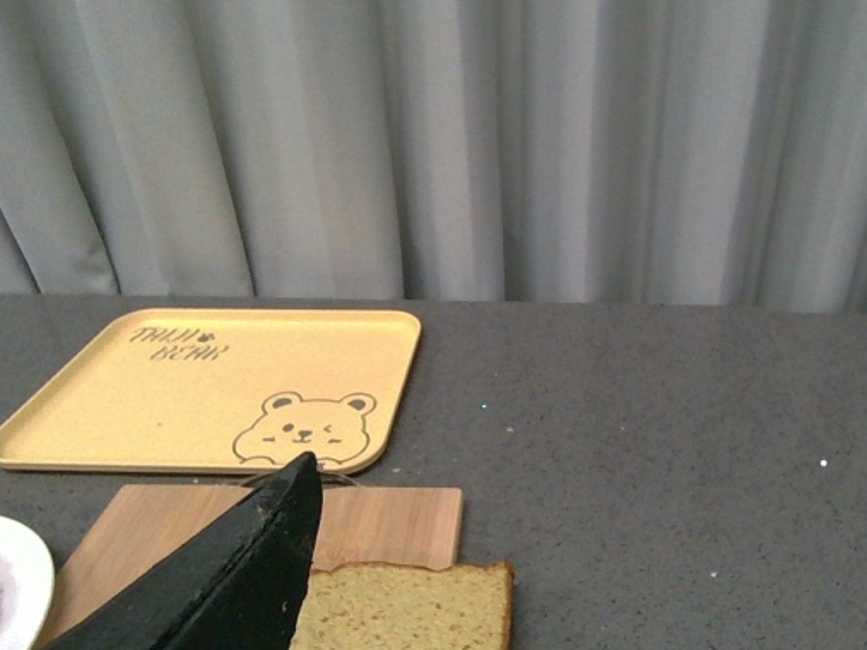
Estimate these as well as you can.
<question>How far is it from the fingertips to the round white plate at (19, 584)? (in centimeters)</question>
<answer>Around 44.2 centimeters to the round white plate at (19, 584).</answer>
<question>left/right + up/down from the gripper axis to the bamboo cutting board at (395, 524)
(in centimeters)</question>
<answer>The sideways and vertical offset from the gripper's axis to the bamboo cutting board at (395, 524) is 9.7 centimeters to the left and 26.8 centimeters down.</answer>
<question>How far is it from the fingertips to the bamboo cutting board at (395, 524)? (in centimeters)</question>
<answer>Around 37.3 centimeters to the bamboo cutting board at (395, 524).</answer>
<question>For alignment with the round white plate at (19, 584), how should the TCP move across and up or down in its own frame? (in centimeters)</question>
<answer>The sideways and vertical offset from the gripper's axis to the round white plate at (19, 584) is 30.5 centimeters to the left and 26.0 centimeters down.</answer>
